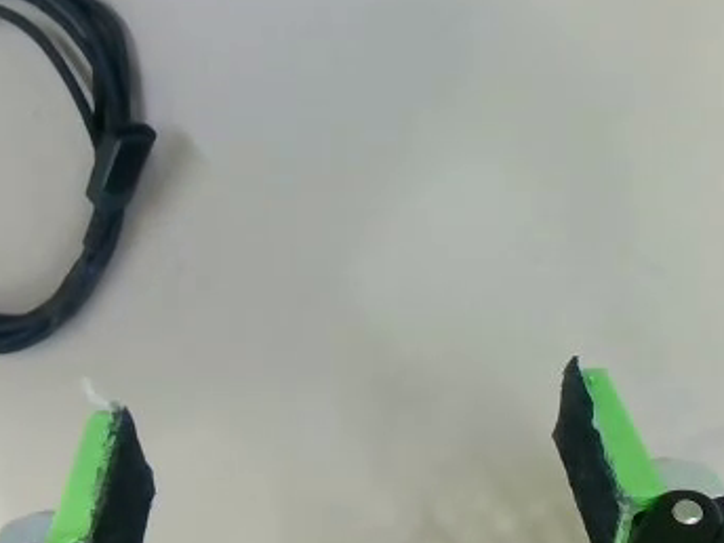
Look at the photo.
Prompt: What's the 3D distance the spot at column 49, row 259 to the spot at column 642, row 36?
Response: 247 millimetres.

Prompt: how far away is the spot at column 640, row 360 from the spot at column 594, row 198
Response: 71 millimetres.

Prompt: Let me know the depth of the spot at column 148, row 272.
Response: 297 millimetres.

